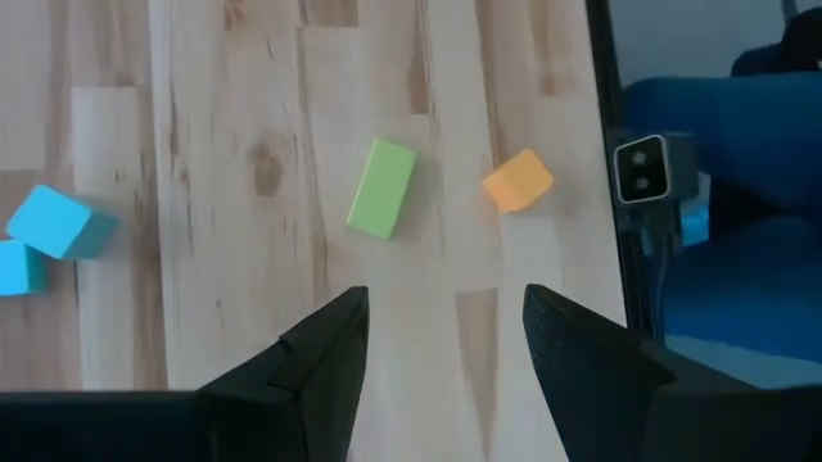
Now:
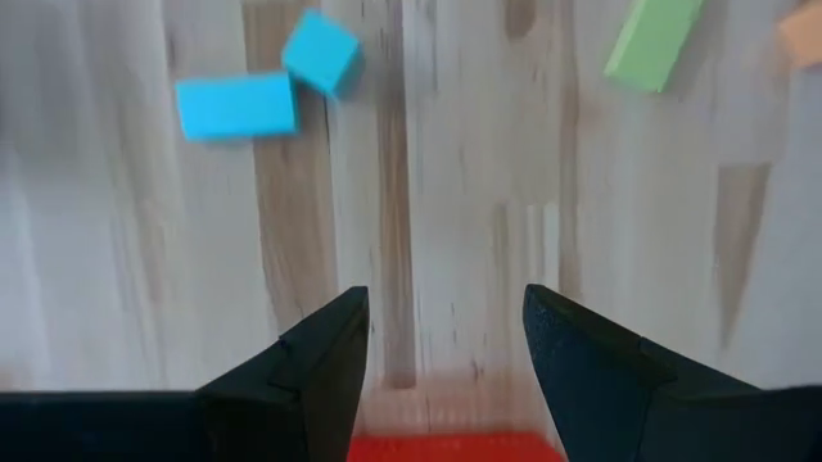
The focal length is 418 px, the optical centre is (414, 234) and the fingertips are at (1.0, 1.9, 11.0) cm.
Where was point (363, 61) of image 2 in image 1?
[115, 223]
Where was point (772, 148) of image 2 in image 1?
[494, 277]
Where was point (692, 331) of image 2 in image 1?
[457, 443]
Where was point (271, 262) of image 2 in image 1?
out of view
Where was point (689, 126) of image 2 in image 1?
[425, 263]
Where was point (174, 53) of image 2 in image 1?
out of view
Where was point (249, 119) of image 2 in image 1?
out of view
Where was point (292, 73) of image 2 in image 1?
[25, 241]
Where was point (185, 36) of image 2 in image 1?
out of view
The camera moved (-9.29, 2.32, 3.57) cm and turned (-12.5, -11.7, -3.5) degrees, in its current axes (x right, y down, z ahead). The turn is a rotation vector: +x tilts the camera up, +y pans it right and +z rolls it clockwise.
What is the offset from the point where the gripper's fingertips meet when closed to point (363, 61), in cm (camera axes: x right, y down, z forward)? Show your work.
In image 1: (115, 223)
Lens distortion: small
Without the rotation = (115, 223) rotated by (12.5, 11.7, 3.5) degrees = (226, 121)
Parallax in x = 226 - 363 = -137 px
Pixels from centre = 226 - 414 = -188 px
Depth = (focal length × move right - pixels from centre × move ahead) / parallax = (418 × (-9.29) - (-188) × 3.57) / (-137) = (-3883.22 - (-671.16)) / (-137) = -3212.06 / (-137) = 23.4 cm
Right of the camera = (x - centre x) × depth / focal length = (363 - 414) × 23.4 / 418 = -2.9 cm
Down from the camera = (y - centre y) × depth / focal length = (61 - 234) × 23.4 / 418 = -9.7 cm
Offset = (right, down, depth) - fingertips = (-2.9, -9.7, 23.4) - (1.0, 1.9, 11.0) = (-3.9, -11.6, 12.4) cm
Between the fingers? no
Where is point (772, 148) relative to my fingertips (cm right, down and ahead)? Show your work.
In image 1: (494, 277)
Lens distortion: small
Without the rotation = (494, 277) rotated by (12.5, 11.7, 3.5) degrees = (588, 193)
Parallax in x = 588 - 772 = -184 px
Pixels from centre = 588 - 414 = 174 px
Depth = (focal length × move right - pixels from centre × move ahead) / parallax = (418 × (-9.29) - 174 × 3.57) / (-184) = (-3883.22 - 621.18) / (-184) = -4504.4 / (-184) = 24.5 cm
Right of the camera ≈ 21.3 cm
Down from the camera ≈ -5.2 cm
Offset = (right, down, depth) - fingertips = (21.3, -5.2, 24.5) - (1.0, 1.9, 11.0) = (20.3, -7.1, 13.5) cm
Between the fingers? no
